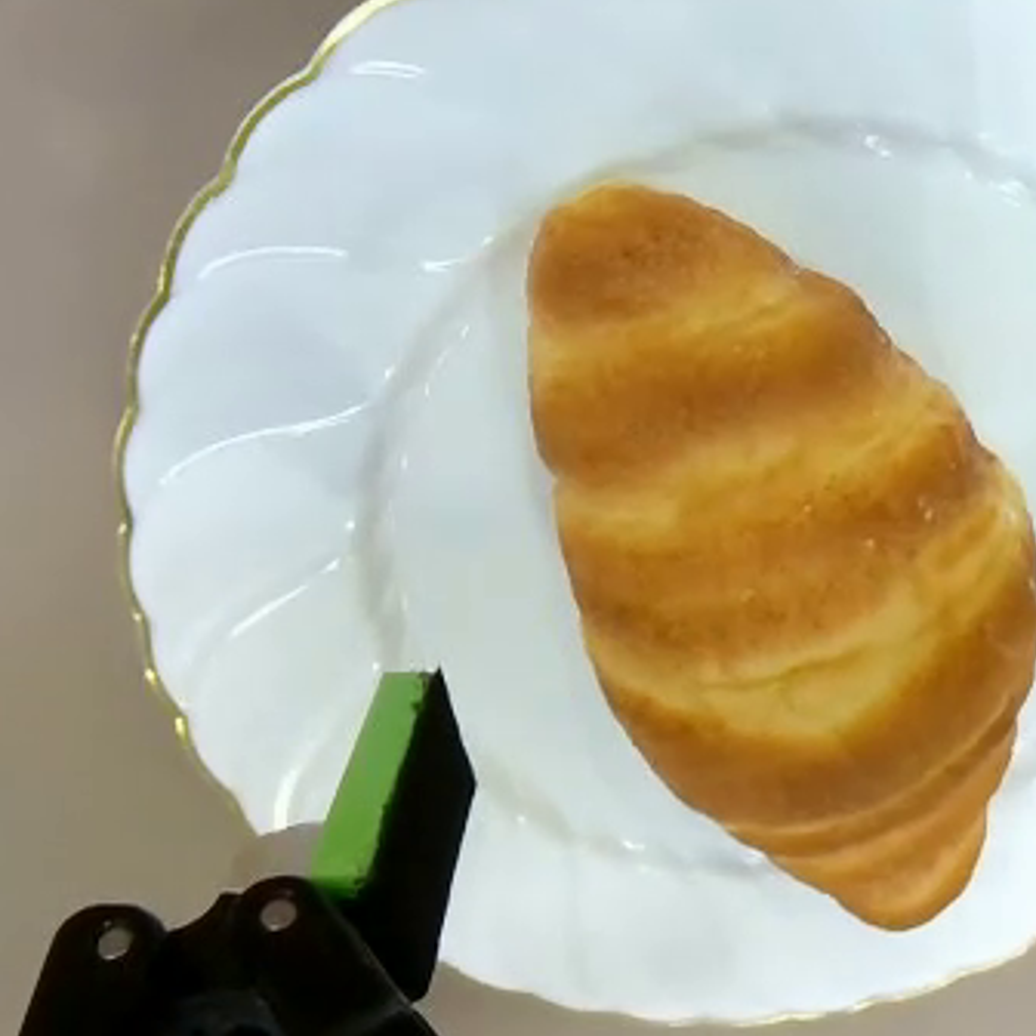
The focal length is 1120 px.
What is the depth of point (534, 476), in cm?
17.5
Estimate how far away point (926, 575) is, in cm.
14.7
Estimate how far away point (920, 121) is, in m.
0.159
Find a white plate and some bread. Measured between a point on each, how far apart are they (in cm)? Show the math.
White plate: at (898, 60), depth ≈ 15.4 cm
Bread: at (800, 550), depth ≈ 14.3 cm
Offset across the image ≈ 6.9 cm
Depth offset = 15.4 − 14.3 = 1.1 cm
Straight-line distance = √(offset across the image² + depth offset²) = √(6.9² + 1.1²) = 7.0 cm
